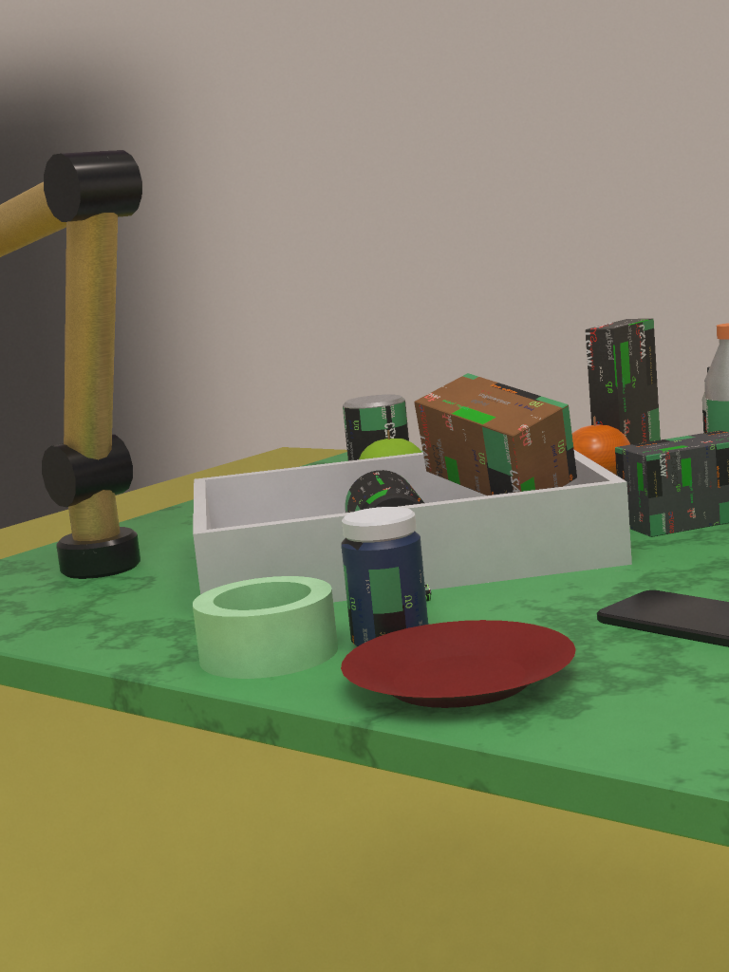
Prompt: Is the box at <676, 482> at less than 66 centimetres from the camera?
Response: Nope.

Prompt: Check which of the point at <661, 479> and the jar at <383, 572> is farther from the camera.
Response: The point at <661, 479>.

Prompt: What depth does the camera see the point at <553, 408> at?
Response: 126 centimetres.

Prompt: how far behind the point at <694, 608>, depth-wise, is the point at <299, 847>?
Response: 179 centimetres.

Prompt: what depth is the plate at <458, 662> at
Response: 102 centimetres.

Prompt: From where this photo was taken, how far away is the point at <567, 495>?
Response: 123 centimetres.

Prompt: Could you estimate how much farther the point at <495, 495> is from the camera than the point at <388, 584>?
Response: 18 centimetres.

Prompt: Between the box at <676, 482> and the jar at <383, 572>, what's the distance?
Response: 40 centimetres.

